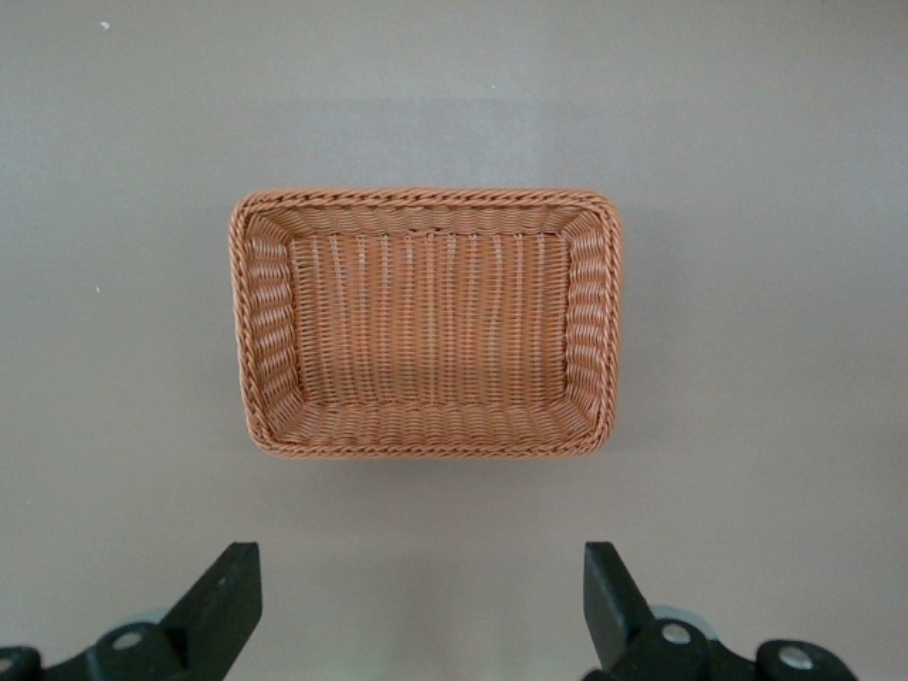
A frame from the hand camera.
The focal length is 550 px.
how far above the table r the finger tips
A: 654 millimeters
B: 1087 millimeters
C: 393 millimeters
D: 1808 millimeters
C: 393 millimeters
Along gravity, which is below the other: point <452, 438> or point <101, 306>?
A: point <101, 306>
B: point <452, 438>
A: point <101, 306>
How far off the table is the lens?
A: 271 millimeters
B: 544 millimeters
B: 544 millimeters
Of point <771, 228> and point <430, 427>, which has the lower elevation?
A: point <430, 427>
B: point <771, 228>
B: point <771, 228>
